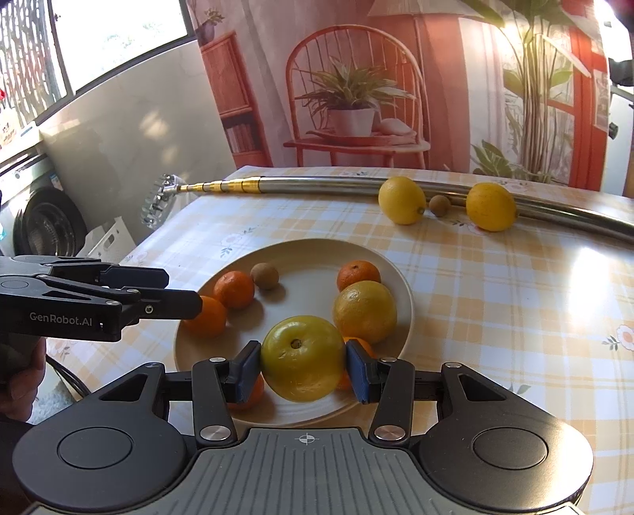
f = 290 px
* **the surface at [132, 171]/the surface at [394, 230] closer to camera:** the surface at [394, 230]
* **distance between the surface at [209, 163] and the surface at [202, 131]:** 16 cm
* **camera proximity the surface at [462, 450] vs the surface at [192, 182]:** the surface at [462, 450]
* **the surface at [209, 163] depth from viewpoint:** 130 cm
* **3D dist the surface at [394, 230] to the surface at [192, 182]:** 124 cm
